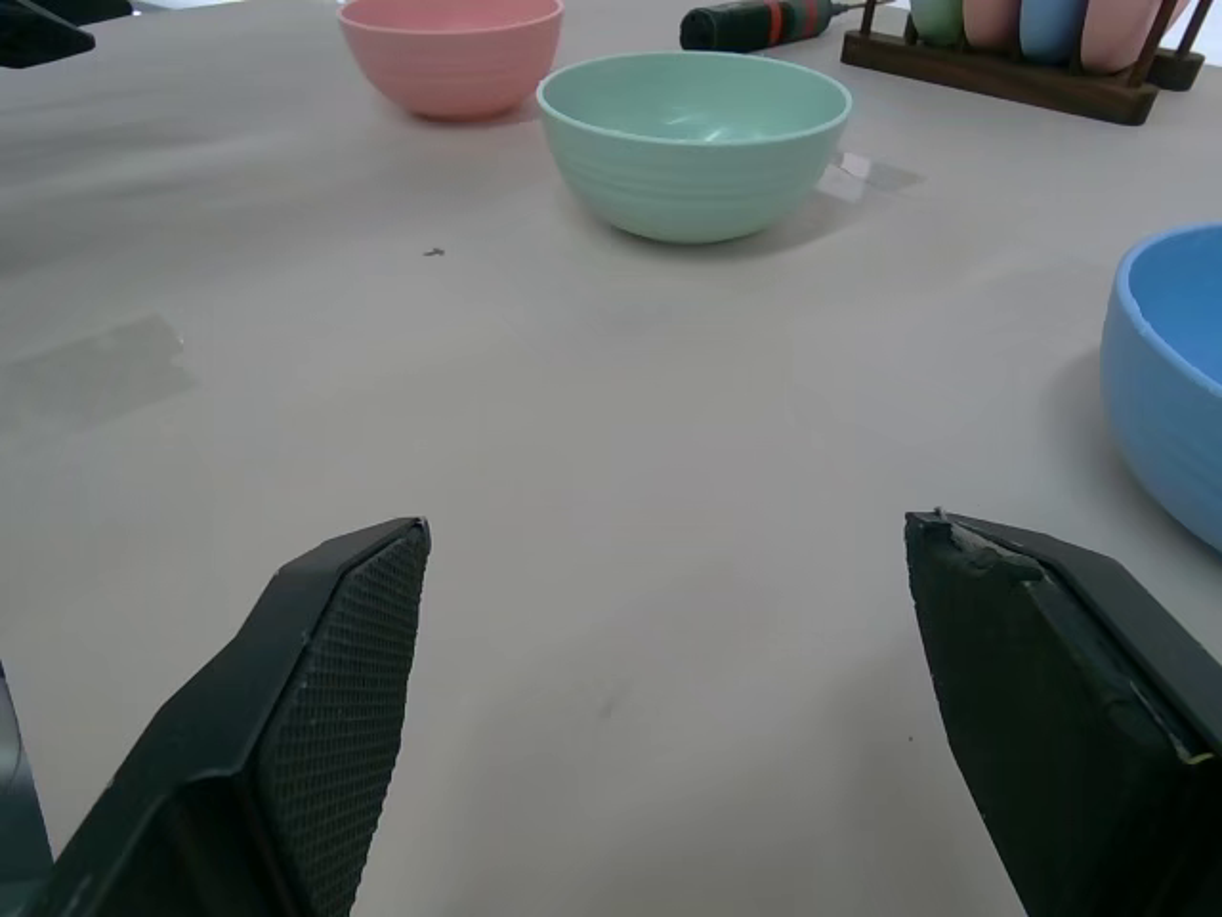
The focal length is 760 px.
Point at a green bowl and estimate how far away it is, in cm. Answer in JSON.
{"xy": [753, 123], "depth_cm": 35.9}
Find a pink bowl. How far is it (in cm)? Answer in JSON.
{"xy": [447, 58], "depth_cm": 39.2}
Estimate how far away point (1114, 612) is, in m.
0.07
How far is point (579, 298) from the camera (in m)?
0.29
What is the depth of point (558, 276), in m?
0.31
